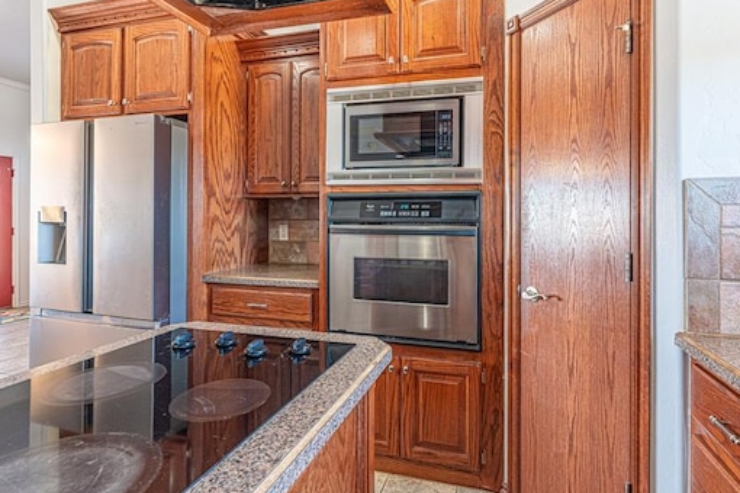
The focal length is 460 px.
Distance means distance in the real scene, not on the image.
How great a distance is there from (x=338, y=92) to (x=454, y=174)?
0.73m

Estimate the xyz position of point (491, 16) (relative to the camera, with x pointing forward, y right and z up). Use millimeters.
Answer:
(2039, 548, 1044)

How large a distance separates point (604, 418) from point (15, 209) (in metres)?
6.74

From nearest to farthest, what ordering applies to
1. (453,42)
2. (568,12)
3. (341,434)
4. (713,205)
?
(341,434), (713,205), (568,12), (453,42)

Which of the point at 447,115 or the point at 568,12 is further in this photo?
the point at 447,115

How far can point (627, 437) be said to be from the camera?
1536mm

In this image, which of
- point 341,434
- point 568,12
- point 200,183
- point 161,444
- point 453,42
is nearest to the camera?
point 161,444

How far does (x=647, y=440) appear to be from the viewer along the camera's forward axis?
1.46 m

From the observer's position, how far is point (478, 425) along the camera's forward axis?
2.10m

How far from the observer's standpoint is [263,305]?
238cm

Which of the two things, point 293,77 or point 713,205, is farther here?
point 293,77

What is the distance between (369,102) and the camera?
2.23 meters

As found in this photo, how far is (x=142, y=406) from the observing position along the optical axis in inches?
33.1

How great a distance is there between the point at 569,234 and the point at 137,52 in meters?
2.53

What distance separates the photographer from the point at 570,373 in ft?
5.70

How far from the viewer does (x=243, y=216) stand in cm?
281

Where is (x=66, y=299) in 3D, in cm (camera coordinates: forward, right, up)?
(259, -173, -30)

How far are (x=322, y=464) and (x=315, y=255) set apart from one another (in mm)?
2146

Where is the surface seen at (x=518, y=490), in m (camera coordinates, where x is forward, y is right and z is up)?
(2.02, 0.64, -1.06)

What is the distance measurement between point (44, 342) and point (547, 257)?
278 cm

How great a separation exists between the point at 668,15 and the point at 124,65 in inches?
106

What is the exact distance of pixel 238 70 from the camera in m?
2.73

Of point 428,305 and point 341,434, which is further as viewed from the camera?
point 428,305
